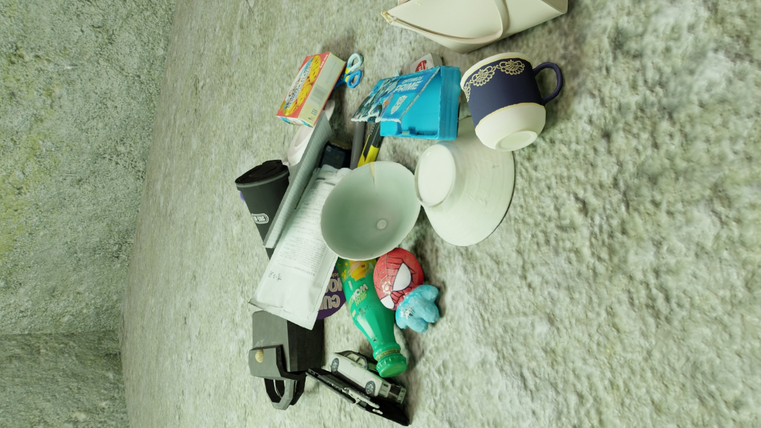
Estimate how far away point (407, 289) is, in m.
0.765
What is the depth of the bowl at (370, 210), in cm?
85.3
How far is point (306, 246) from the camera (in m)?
0.890
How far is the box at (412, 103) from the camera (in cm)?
76.4
